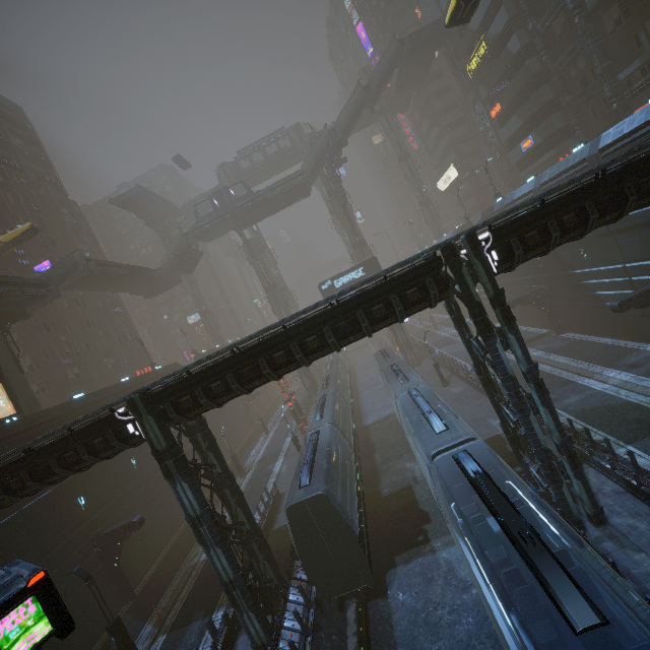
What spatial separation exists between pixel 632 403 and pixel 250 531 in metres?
21.0

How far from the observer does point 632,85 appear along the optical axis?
28.8 metres

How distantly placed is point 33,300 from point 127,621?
2485cm

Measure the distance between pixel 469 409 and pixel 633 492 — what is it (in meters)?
12.5

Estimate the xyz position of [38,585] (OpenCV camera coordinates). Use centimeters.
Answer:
(-618, 561, 700)

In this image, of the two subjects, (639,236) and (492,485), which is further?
(639,236)

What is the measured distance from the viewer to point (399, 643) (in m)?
12.6

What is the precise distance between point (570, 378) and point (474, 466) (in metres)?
17.8

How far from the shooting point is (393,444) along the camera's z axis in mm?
27797

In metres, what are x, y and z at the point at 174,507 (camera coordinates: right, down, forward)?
(-13.69, 16.55, 29.50)

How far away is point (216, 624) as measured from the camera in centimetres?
1490

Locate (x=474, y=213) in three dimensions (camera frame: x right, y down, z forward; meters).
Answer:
(29.46, -21.87, 63.91)

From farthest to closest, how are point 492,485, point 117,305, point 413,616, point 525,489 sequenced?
1. point 117,305
2. point 525,489
3. point 413,616
4. point 492,485

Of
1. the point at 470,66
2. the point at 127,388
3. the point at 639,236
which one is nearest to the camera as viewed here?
the point at 639,236

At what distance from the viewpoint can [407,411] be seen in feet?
64.0

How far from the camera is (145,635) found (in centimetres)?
1784

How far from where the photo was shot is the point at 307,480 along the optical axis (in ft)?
49.6

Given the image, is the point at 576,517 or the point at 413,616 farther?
the point at 413,616

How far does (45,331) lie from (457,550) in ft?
143

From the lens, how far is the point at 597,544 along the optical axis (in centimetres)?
1162

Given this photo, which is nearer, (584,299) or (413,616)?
(413,616)

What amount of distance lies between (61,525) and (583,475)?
28230 mm

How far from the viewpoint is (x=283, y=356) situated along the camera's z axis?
39.4ft
